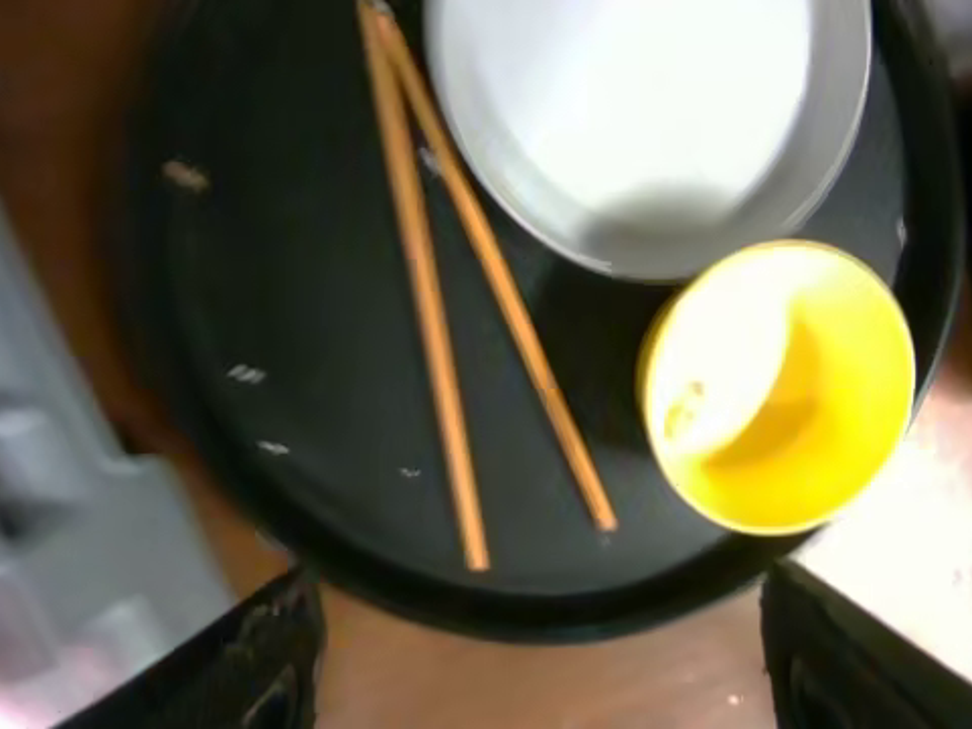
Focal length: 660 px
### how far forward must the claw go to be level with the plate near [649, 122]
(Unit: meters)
That'd be 0.235 m.

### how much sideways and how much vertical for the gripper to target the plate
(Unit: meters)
Roughly 0.045 m to the right and 0.041 m up.

